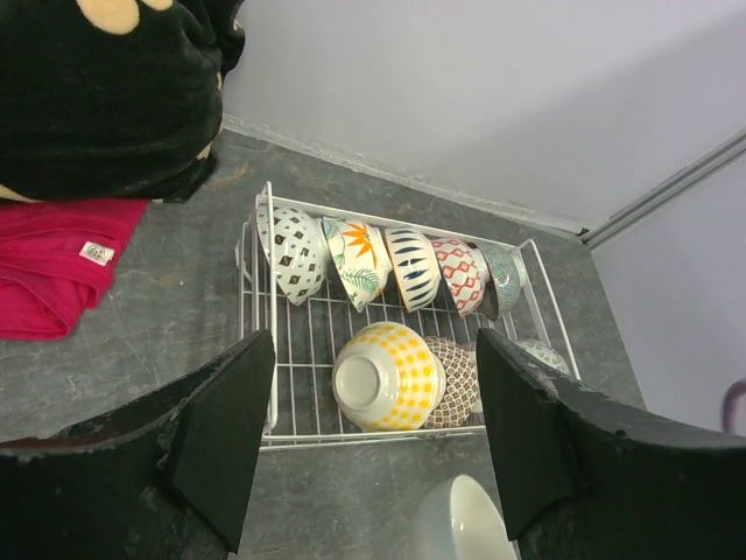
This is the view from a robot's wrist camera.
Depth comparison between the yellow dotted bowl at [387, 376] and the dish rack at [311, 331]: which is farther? The dish rack is deeper.
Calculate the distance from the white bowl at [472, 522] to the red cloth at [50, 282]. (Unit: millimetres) Roughly 453 millimetres in a straight line.
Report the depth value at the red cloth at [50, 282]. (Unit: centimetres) 43.5 centimetres, roughly.
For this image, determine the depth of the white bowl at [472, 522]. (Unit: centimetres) Approximately 39.8 centimetres.
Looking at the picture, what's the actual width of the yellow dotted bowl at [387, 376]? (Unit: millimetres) Something like 108 millimetres.
